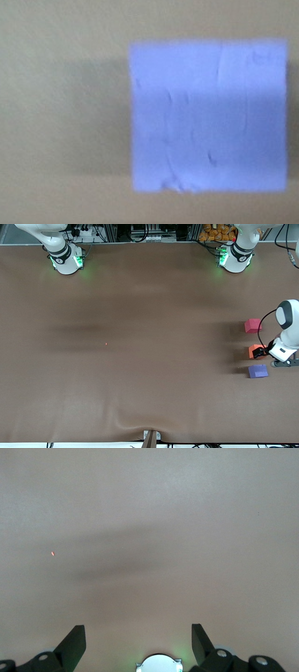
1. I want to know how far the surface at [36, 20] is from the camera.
9.5 inches
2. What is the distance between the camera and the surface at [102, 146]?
9.4 inches
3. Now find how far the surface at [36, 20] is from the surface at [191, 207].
5.0 inches
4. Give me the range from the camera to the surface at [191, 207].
9.3 inches
